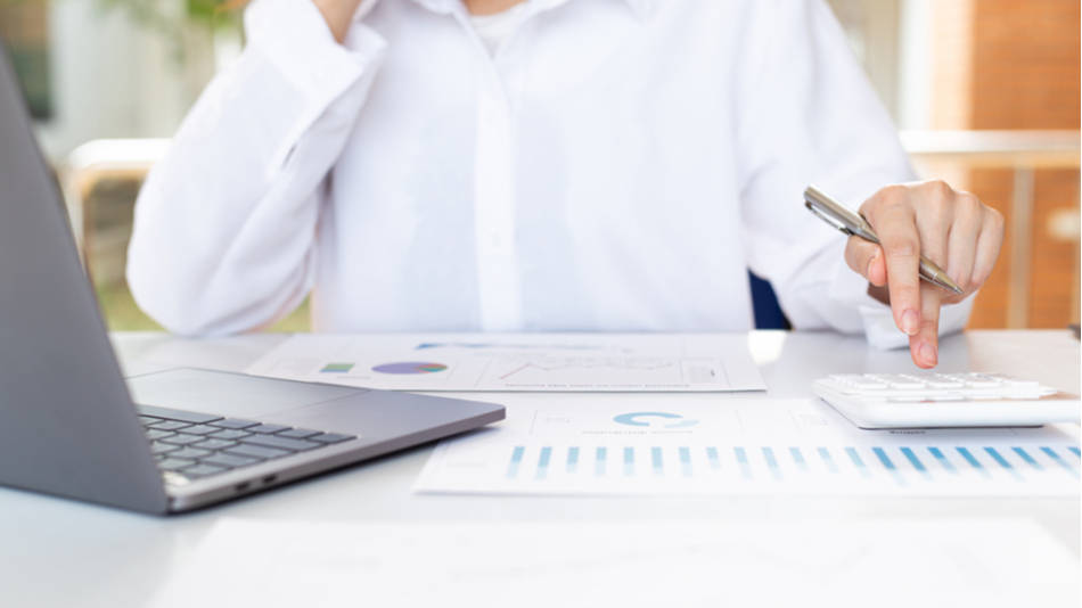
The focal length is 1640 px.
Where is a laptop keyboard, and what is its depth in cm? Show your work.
Position in the image: (221, 442)
Endpoints: (150, 442), (355, 437)
Size in pixels = sqrt((355 - 150)^2 + (442 - 437)^2) = 205 px
Actual size: about 9.5 cm
Distance = focal length * actual size / size in pixels = 1640 * 9.5 / 205 = 76.0 cm
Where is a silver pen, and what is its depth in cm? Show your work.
Position in the image: (867, 232)
Endpoints: (804, 194), (961, 292)
Size in pixels = sqrt((961 - 804)^2 + (292 - 194)^2) = 185 px
Actual size: about 11.1 cm
Distance = focal length * actual size / size in pixels = 1640 * 11.1 / 185 = 98.4 cm
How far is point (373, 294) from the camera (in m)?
1.36
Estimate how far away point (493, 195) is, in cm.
131.5
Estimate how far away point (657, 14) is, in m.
1.31
